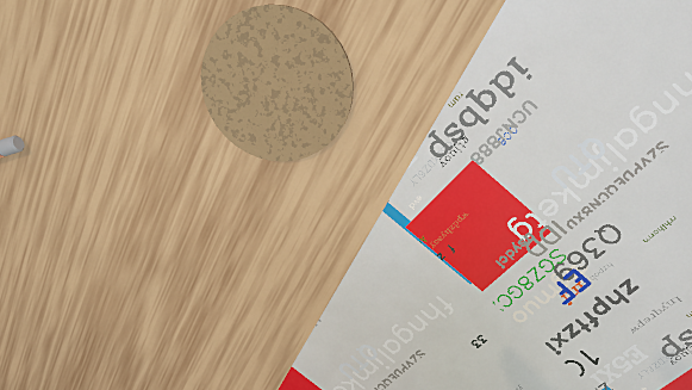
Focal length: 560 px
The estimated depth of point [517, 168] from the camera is 12.1 in.
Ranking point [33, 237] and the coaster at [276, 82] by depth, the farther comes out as point [33, 237].
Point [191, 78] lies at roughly 12.5 in from the camera.
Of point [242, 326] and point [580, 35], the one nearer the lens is point [580, 35].
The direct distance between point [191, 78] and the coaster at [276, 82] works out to 2.0 in.
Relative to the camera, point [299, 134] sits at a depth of 12.4 in.
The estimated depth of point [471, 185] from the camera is 12.4 in.
